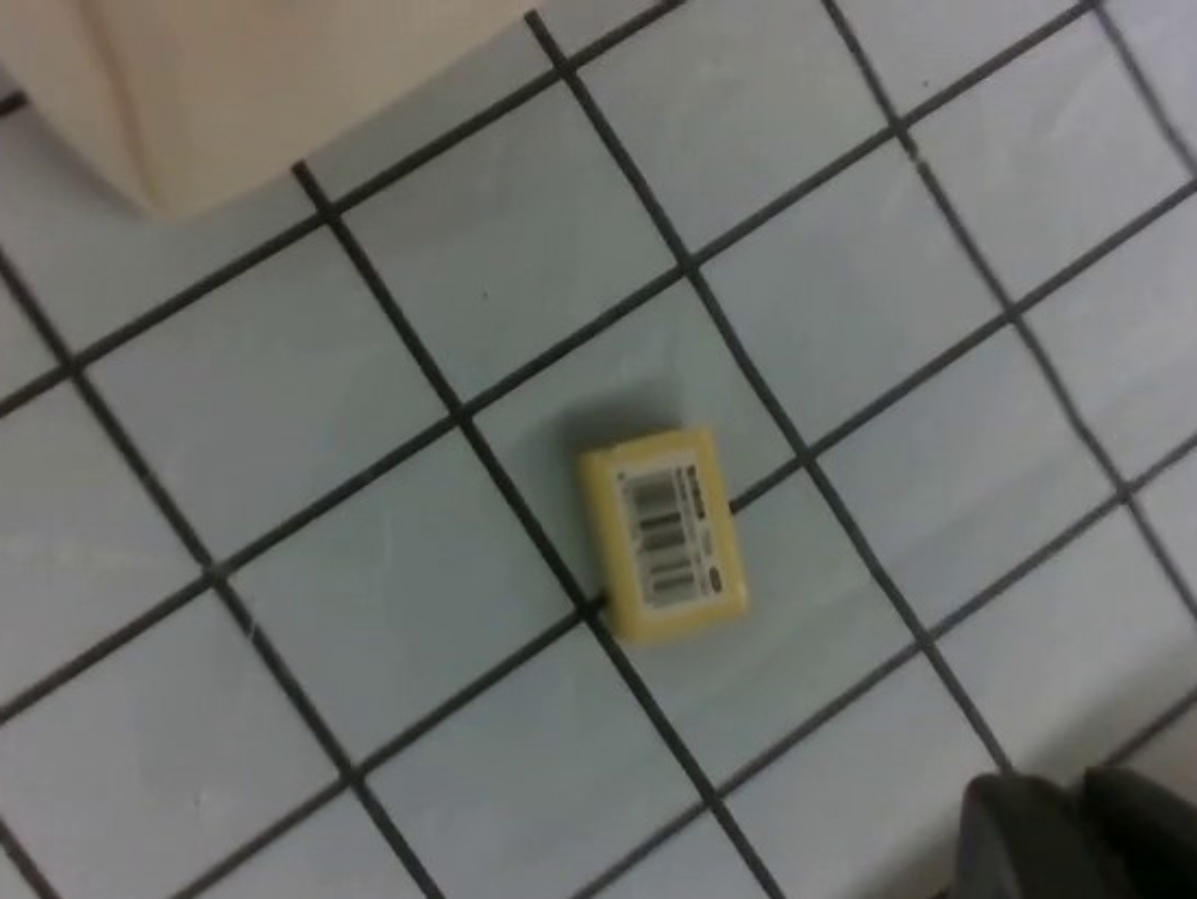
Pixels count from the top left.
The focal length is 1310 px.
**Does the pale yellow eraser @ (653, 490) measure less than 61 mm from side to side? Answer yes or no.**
Yes.

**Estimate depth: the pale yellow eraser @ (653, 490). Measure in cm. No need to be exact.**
24 cm.

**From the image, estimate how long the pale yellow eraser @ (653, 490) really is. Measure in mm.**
36 mm.

